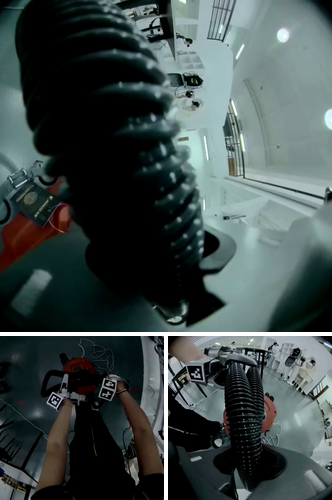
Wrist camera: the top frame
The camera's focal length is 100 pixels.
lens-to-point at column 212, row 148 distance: 4.6 m
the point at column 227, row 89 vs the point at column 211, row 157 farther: the point at column 211, row 157
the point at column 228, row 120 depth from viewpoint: 4.1 m
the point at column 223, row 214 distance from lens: 1.5 m
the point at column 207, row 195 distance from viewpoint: 5.2 m
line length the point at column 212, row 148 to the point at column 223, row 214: 3.8 m
